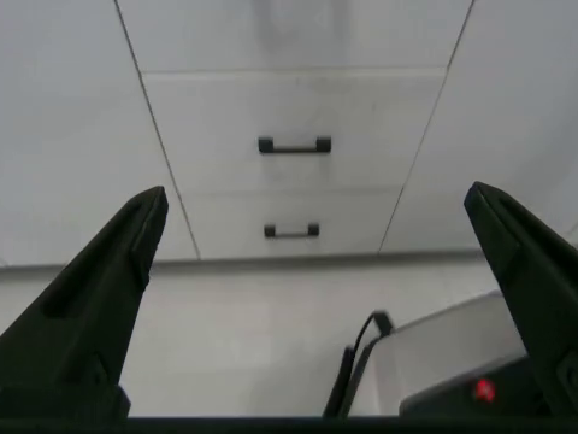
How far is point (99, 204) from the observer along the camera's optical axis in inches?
25.56

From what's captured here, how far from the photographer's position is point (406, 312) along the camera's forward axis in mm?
839

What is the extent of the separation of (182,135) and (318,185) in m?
0.220

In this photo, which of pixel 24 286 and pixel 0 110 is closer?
pixel 0 110

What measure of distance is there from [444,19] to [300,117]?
19.9 cm

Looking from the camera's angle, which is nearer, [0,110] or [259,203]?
[0,110]

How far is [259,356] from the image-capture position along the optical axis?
78.4 cm

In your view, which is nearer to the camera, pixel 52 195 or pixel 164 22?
pixel 164 22

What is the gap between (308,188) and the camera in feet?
2.096

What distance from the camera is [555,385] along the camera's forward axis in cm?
9.0

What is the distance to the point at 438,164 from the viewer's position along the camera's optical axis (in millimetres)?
611

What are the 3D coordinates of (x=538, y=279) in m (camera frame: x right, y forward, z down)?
(0.062, 0.097, 0.015)

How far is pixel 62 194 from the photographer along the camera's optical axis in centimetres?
62.9

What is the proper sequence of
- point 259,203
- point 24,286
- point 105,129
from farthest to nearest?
1. point 24,286
2. point 259,203
3. point 105,129

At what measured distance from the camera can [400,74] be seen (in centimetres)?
48.2

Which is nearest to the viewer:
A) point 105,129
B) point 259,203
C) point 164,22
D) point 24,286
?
point 164,22

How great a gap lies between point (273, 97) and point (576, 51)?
1.202ft

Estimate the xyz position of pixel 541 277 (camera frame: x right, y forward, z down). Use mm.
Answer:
(62, 96, 15)

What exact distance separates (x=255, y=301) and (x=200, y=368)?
0.170 metres

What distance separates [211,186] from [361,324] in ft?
1.427

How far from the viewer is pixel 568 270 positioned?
9.5 centimetres

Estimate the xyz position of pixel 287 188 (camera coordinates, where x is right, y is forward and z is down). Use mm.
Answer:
(-1, 636, -45)

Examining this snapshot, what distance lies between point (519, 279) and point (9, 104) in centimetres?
58.7
